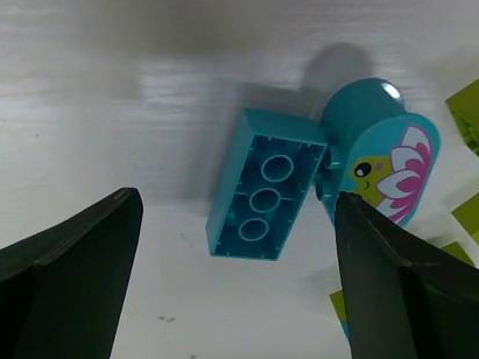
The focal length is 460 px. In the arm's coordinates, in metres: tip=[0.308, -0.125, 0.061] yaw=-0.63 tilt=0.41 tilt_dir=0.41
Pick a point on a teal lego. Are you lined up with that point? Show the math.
Teal lego: pixel (265, 184)
Going straight down, the gripper lands at: (211, 133)
Error right in the image ~ 0.018 m
Error up in the image ~ -0.014 m
Image right, in the arm's axes = (cos(yaw), sin(yaw)) = (cos(-0.63), sin(-0.63)) = (0.808, -0.589)
Image up, in the arm's axes = (-sin(yaw), cos(yaw)) = (0.589, 0.808)
Move = error right * image right + error up * image up = 0.018 * (0.808, -0.589) + (-0.014) * (0.589, 0.808) = (0.006, -0.022) m
Target = tip + move = (0.308, -0.125) + (0.006, -0.022) = (0.314, -0.147) m
Distance to move = sqrt(0.006**2 + (-0.022)**2) = 0.023 m
Lined up (within 0.02 m)? 0.023 >= 0.02, so no
